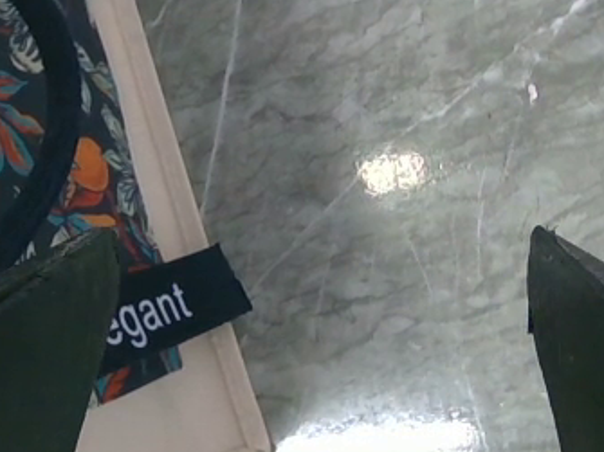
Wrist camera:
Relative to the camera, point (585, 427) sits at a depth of 4.5 inches.
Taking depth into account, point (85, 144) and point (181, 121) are 2.7 inches apart.
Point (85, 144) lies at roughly 12.6 inches from the camera.
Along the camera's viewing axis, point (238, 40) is 14.4 inches out.
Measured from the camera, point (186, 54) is 14.9 inches away.
